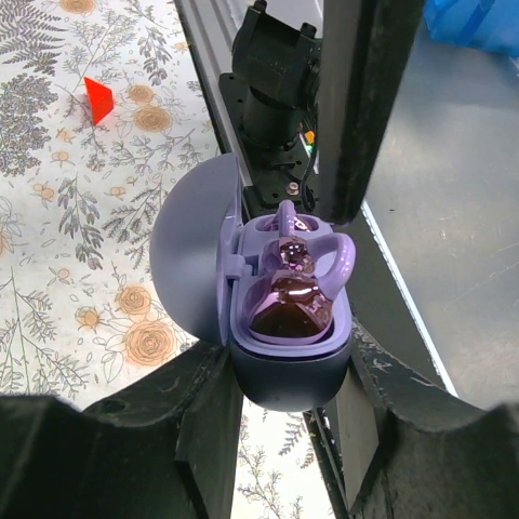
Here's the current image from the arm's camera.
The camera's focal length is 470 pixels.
**You're trying to reach the purple charging case at (207, 248). Move left or right?**
left

**what is distance of the lid at (200, 218) to the camera**
10.5 cm

**Estimate how far from the lens the purple charging case at (207, 248) is.**
9.7 cm

**distance left right from fingers to the lid at (200, 218)?**
1.9 cm to the left

